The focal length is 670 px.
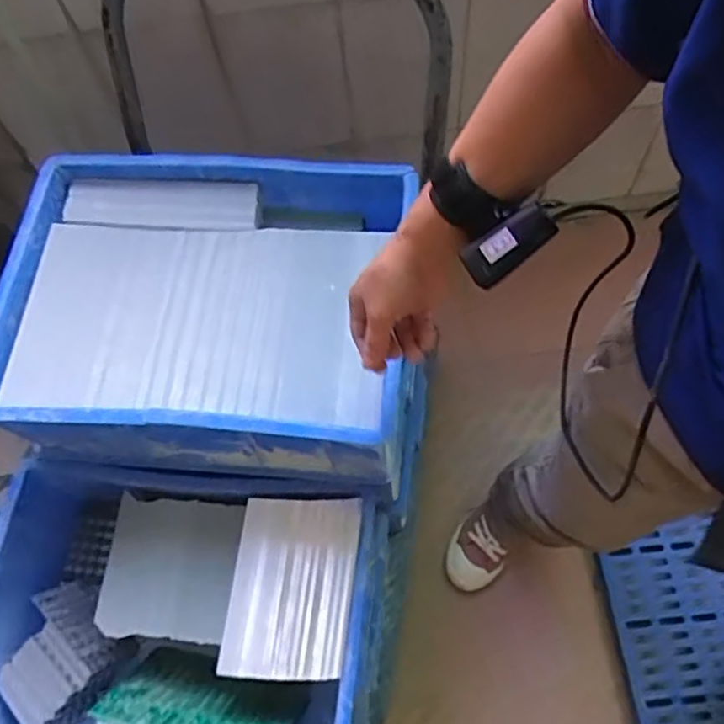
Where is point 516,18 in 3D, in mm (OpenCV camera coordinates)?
(248, -552, 1070)

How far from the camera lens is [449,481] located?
1.27 meters

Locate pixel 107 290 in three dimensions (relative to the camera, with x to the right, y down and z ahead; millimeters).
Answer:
(-305, -86, 799)

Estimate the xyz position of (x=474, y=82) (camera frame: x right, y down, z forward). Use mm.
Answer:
(193, -478, 1143)

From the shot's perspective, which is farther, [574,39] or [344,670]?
[344,670]

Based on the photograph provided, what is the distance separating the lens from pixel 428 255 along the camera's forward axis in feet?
1.77

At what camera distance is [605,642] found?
116.1cm

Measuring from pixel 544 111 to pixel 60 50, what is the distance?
860mm

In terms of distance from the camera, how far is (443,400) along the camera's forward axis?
4.449ft

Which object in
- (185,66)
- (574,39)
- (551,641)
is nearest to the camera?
(574,39)

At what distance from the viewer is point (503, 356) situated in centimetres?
142.1

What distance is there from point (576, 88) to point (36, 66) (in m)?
0.91

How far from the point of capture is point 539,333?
142.2 centimetres

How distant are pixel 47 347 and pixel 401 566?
63.4cm

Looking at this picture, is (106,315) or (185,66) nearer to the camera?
(106,315)

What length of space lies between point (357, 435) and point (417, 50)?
2.597ft

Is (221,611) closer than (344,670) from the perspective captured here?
No

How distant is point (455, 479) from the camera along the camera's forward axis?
1.27 m

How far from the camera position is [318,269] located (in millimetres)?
786

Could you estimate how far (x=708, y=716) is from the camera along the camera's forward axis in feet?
3.47

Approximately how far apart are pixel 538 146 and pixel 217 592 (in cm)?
61.8

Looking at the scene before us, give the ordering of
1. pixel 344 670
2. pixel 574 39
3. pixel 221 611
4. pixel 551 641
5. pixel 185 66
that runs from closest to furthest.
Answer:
pixel 574 39 < pixel 344 670 < pixel 221 611 < pixel 185 66 < pixel 551 641

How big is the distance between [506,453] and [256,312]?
68.5 cm
